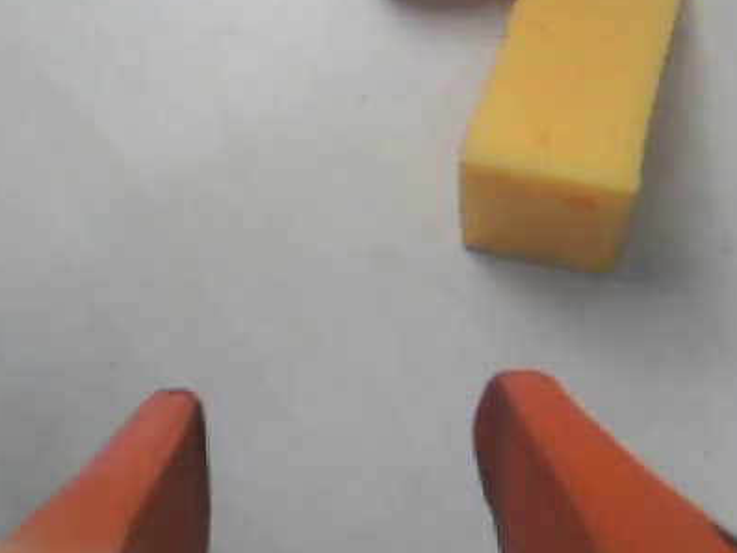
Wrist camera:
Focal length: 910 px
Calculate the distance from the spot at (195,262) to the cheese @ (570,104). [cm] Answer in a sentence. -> I'd say 10.6cm.
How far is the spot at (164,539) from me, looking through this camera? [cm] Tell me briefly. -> Estimated at 9.8cm.
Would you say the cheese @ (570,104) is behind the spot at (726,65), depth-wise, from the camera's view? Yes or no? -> No
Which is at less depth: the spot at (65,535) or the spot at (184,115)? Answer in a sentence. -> The closer one is the spot at (65,535).
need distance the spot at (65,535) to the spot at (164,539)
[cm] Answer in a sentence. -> It comes to 1.6cm.
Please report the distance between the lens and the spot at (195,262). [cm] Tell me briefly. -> 23.2cm, roughly.
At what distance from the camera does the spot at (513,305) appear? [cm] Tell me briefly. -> Maybe 21.4cm.
